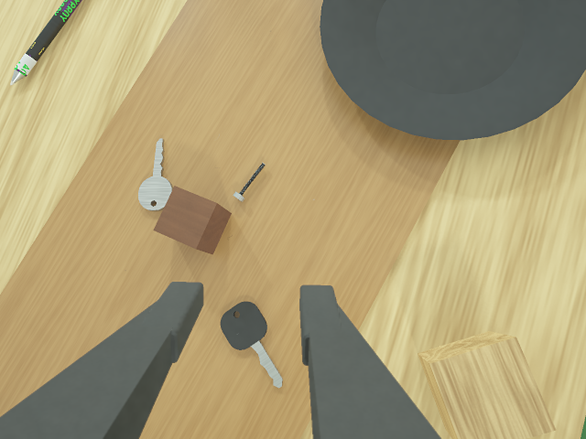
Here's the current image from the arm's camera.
distance camera the key at (249, 335)
Answer in a sentence.
Answer:
The distance from the camera to the key at (249, 335) is 24.2 cm.
distance camera the pen at (44, 39)
Answer in a sentence.
Answer:
The distance from the camera to the pen at (44, 39) is 30.3 cm.
distance camera the block at (192, 220)
Answer in a sentence.
Answer:
The distance from the camera to the block at (192, 220) is 23.4 cm.
distance camera the bolt at (248, 184)
Answer in a sentence.
Answer:
The distance from the camera to the bolt at (248, 184) is 25.8 cm.
